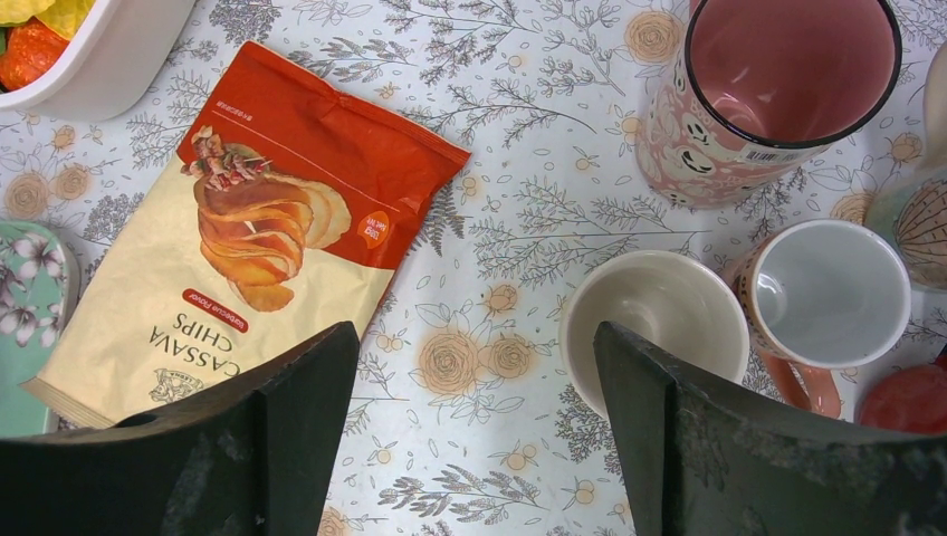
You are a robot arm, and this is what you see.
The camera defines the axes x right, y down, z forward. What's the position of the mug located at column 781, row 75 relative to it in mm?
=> (168, -110, 265)
